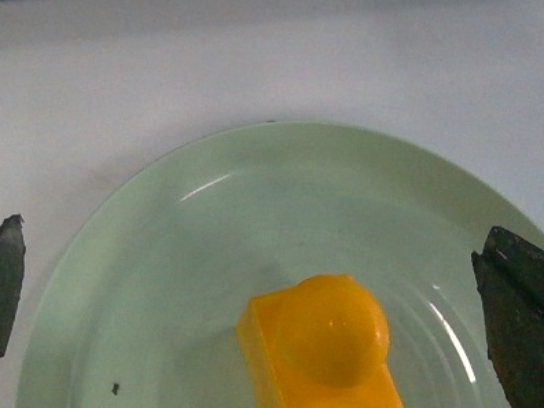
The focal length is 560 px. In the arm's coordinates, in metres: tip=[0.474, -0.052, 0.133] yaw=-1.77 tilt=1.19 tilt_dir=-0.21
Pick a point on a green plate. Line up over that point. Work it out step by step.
Green plate: at (157, 312)
Where the gripper would land: (225, 382)
Error right in the image ≈ -0.022 m
Error up in the image ≈ 0.022 m
Image right, in the arm's axes = (cos(yaw), sin(yaw)) = (cos(-1.77), sin(-1.77)) = (-0.198, -0.980)
Image up, in the arm's axes = (-sin(yaw), cos(yaw)) = (0.980, -0.198)
Move = error right × image right + error up × image up = -0.022 × (-0.198, -0.980) + 0.022 × (0.980, -0.198) = (0.026, 0.017) m
Target = tip + move = (0.474, -0.052) + (0.026, 0.017) = (0.500, -0.035) m
Length of the move = √(0.026² + 0.017²) = 0.031 m
Lined up already (within 0.02 m)? 0.031 ≥ 0.02, so no
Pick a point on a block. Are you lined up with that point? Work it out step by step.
Block: at (331, 359)
Where the gripper would land: (225, 382)
Error right in the image ≈ 0.022 m
Error up in the image ≈ -0.007 m, after correcting for the viewing angle (in raw pixels, the point is above the landing spot)
Image right, in the arm's axes = (cos(yaw), sin(yaw)) = (cos(-1.77), sin(-1.77)) = (-0.198, -0.980)
Image up, in the arm's axes = (-sin(yaw), cos(yaw)) = (0.980, -0.198)
Move = error right × image right + error up × image up = 0.022 × (-0.198, -0.980) + (-0.007) × (0.980, -0.198) = (-0.011, -0.020) m
Target = tip + move = (0.474, -0.052) + (-0.011, -0.020) = (0.463, -0.072) m
Length of the move = √((-0.011)² + (-0.020)²) = 0.023 m
Lined up (within 0.02 m)? 0.023 ≥ 0.02, so no
